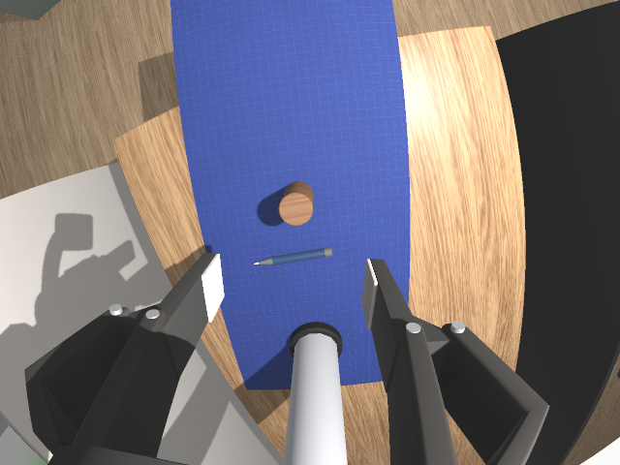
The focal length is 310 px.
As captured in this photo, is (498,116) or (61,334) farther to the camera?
(61,334)

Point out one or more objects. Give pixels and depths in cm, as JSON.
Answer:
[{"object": "cylinder", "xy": [296, 203], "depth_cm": 35.3}, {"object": "marker", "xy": [297, 257], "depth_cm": 44.7}]

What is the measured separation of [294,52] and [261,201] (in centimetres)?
21.2

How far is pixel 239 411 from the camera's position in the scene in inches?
40.70

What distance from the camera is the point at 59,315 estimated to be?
44.9cm

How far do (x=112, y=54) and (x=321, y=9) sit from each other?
1001 millimetres

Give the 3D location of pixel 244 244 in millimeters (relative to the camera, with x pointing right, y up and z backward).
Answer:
(-97, -18, -454)

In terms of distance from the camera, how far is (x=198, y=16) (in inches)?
13.45

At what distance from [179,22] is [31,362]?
60.0cm

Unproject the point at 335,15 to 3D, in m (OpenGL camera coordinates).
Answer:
(0.034, 0.289, -0.344)

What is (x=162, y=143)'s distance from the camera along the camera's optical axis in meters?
0.41

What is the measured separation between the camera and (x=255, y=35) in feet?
1.16

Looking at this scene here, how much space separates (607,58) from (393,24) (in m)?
0.34

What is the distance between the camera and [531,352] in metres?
0.72

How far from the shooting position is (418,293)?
0.48 metres

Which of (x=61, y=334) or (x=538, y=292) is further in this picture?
(x=538, y=292)

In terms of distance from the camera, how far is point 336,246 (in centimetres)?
45.4
